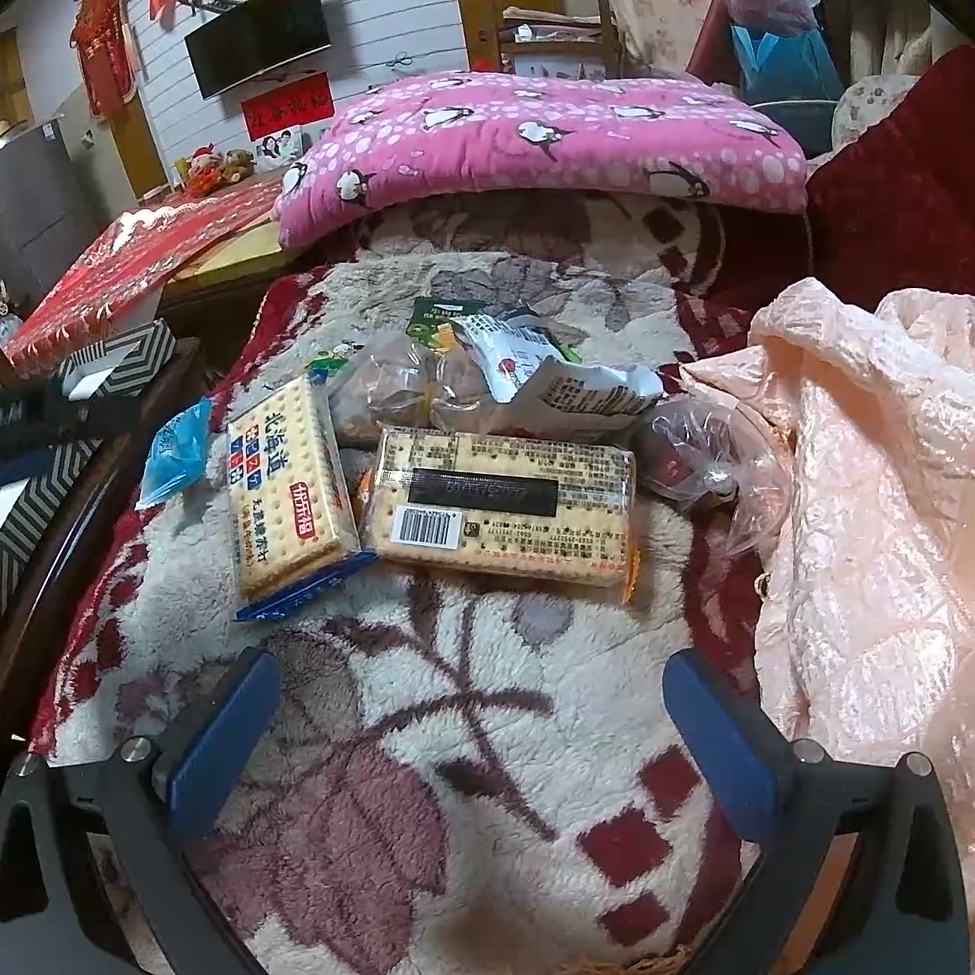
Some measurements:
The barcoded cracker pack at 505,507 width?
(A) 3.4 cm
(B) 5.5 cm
(B)
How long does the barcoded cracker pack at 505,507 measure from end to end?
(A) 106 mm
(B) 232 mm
(A)
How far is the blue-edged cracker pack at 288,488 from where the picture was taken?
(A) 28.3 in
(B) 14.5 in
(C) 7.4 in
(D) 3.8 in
(C)
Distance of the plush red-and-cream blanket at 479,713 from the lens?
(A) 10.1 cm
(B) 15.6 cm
(B)
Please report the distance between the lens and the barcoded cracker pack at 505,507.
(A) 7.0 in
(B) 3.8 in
(A)
